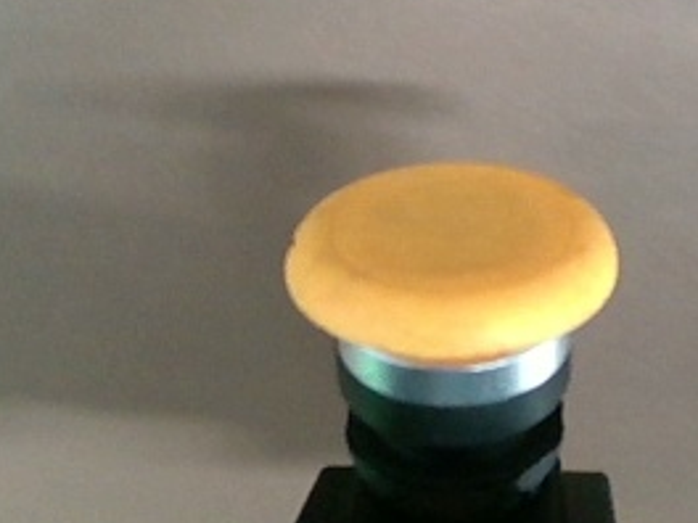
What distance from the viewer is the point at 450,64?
162 millimetres

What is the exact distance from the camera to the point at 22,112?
0.562 ft

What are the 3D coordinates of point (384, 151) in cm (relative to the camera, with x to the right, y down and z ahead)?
(0.6, -1.8, 17.1)

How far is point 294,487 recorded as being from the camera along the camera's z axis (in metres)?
0.210

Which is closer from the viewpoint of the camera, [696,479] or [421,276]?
[421,276]

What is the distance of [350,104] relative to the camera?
16.7 centimetres

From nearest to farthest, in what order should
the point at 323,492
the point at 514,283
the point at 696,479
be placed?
the point at 514,283 → the point at 323,492 → the point at 696,479

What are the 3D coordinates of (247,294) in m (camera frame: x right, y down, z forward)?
(-0.017, 0.006, 0.187)

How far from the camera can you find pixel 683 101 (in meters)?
0.163

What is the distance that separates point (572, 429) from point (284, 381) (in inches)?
2.21

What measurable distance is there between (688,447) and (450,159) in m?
0.080

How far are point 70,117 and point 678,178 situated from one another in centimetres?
10.1

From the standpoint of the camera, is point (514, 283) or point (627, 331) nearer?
point (514, 283)

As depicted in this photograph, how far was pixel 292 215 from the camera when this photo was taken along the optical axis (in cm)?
17.8

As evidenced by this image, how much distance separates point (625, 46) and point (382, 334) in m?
0.079

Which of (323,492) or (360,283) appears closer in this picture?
(360,283)

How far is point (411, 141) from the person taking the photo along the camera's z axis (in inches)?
6.68

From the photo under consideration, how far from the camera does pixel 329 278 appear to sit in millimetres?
110

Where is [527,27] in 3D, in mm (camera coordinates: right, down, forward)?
(28, -37, 158)

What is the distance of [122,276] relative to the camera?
186mm

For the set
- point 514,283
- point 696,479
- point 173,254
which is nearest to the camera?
point 514,283

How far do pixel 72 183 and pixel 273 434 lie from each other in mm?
61

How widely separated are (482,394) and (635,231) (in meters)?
0.078
